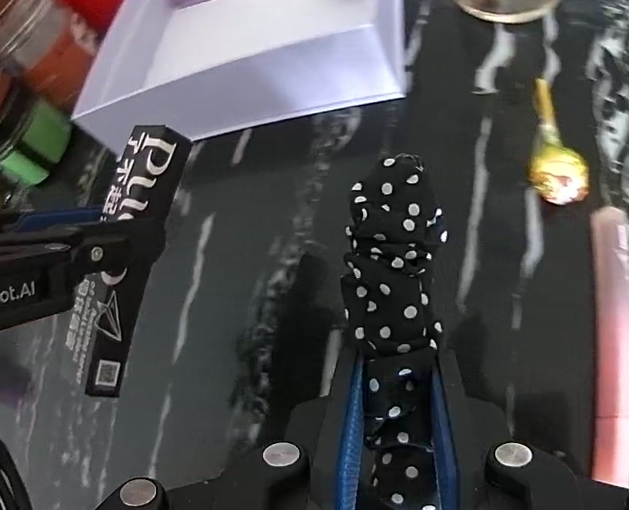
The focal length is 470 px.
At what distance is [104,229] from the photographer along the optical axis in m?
0.165

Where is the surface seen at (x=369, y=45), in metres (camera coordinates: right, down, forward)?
(0.026, -0.108, 0.226)

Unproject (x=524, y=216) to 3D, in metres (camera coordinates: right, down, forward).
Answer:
(0.100, -0.018, 0.209)

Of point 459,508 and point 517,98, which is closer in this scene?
point 459,508

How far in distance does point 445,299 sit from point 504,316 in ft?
0.095

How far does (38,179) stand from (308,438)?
0.405m

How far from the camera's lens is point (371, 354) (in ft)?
0.372

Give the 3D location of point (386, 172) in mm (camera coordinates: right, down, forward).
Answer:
(19, -22, 125)

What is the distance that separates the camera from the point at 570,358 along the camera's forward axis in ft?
0.590

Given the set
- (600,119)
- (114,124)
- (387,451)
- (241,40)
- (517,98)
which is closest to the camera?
(387,451)

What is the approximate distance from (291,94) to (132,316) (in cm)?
15.5

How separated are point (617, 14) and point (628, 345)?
209 millimetres

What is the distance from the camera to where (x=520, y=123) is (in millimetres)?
226

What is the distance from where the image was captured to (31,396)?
0.310 m

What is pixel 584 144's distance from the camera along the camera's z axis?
208 millimetres

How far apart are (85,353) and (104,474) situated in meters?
0.131

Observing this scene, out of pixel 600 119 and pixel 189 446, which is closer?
pixel 600 119

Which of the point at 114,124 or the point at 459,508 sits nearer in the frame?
the point at 459,508

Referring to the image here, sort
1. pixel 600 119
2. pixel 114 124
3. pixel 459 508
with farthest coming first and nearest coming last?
pixel 114 124, pixel 600 119, pixel 459 508

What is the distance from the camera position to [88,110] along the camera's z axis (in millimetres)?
311

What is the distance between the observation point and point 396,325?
0.114 meters

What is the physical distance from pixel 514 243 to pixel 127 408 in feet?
0.790

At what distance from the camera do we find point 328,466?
74 mm
